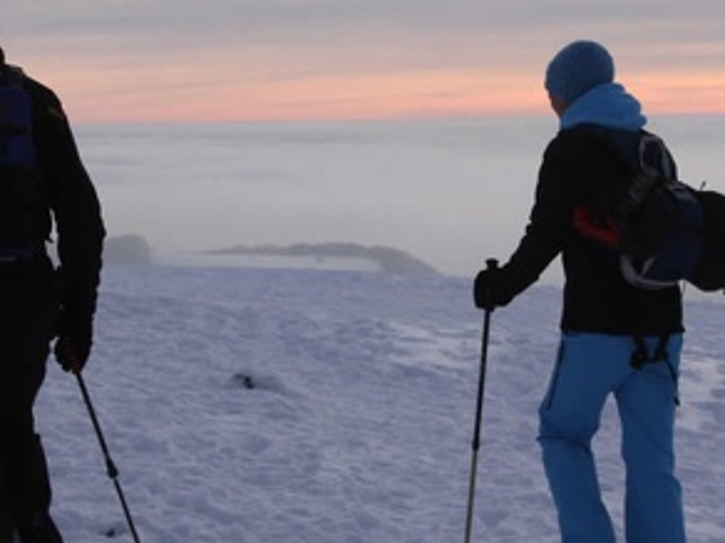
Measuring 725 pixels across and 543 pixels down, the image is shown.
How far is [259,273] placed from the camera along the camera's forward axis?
24.6 metres

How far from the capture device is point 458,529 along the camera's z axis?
8.84m

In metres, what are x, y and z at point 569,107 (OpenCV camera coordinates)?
(0.81, -0.64, 6.35)

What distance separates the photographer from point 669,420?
633 cm

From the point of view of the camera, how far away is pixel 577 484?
6392 millimetres

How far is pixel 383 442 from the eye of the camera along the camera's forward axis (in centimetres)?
1116

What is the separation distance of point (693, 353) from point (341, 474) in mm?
6824

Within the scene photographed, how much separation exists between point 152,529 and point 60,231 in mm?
3081

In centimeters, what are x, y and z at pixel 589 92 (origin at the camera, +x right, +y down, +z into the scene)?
(89, -70, 637)

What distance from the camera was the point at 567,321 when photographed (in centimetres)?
628

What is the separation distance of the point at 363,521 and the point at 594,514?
8.76 feet

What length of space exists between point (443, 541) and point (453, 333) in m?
7.83

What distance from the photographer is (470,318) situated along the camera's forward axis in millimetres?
17868

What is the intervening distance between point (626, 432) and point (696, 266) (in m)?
0.74

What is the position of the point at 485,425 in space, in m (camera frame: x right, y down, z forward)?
(0.89, 1.11, 11.86)

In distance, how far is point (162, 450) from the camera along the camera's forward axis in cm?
1034

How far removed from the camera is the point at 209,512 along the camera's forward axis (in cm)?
897

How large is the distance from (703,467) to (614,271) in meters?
5.00
